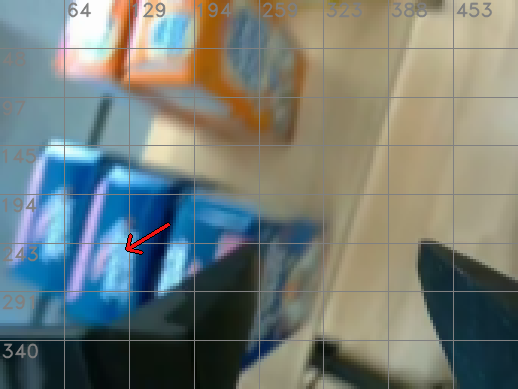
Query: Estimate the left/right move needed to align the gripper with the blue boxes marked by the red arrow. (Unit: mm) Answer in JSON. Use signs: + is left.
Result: {"left_mm": 91}
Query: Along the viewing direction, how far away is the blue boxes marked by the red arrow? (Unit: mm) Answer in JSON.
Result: {"answer_mm": 153}
